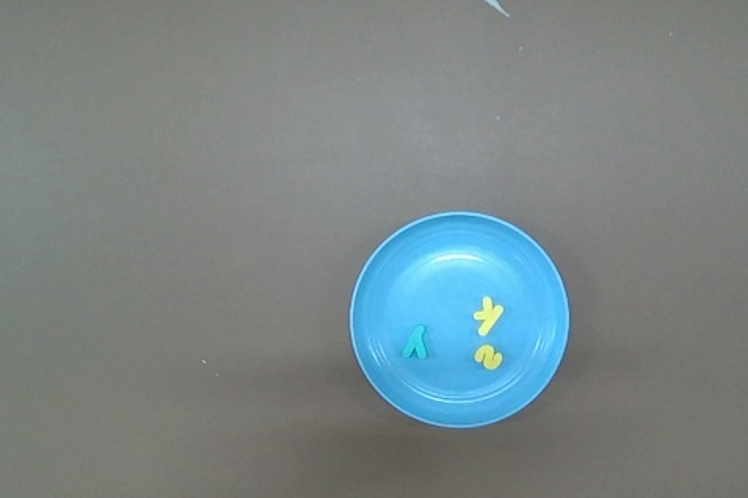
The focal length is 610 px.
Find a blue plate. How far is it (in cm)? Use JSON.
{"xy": [460, 309], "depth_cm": 56.5}
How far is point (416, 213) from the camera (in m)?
0.56
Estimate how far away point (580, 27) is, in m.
0.55
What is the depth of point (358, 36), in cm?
54.9
